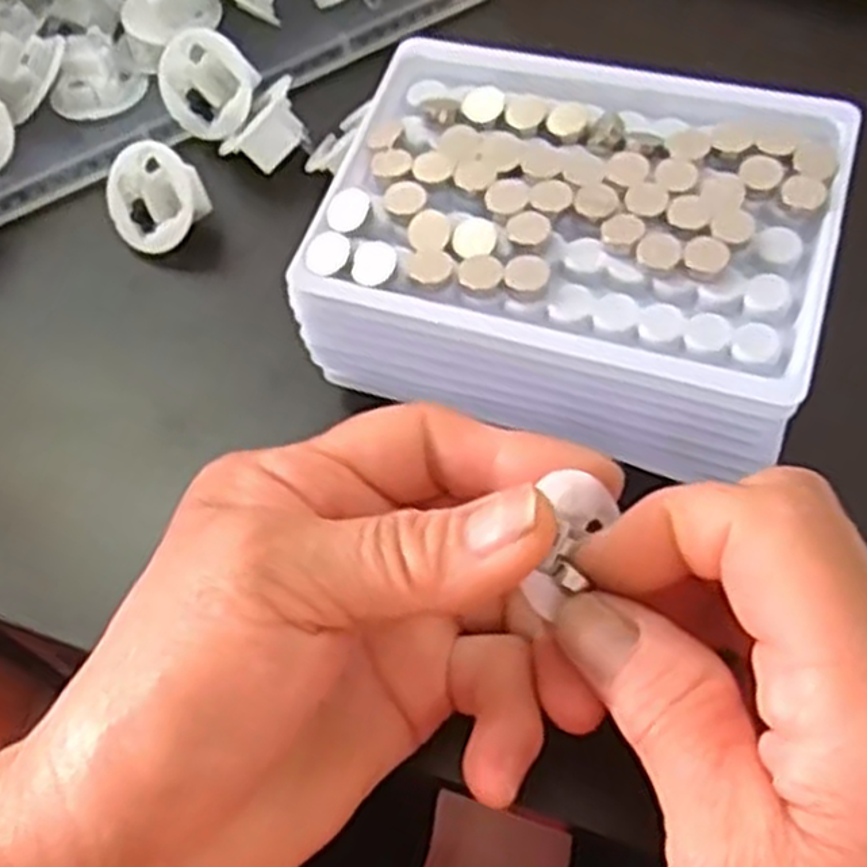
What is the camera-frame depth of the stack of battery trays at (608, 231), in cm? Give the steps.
Edge pixels: (309, 223), (825, 321)
Real size across the line of sight ≈ 14.6 cm
Size in the image = sqrt((825 - 309)^2 + (321 - 223)^2) = 525 px
Focal length ≈ 1060 px
Distance = focal length * real size / size in the image = 1060 * 14.6 / 525 = 29.5 cm
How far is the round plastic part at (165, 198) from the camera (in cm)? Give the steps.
Edge pixels: (113, 162), (188, 233)
Real size across the line of sight ≈ 3.3 cm
Size in the image = sqrt((188 - 113)^2 + (233 - 162)^2) = 103 px
Distance = focal length * real size / size in the image = 1060 * 3.3 / 103 = 34.0 cm
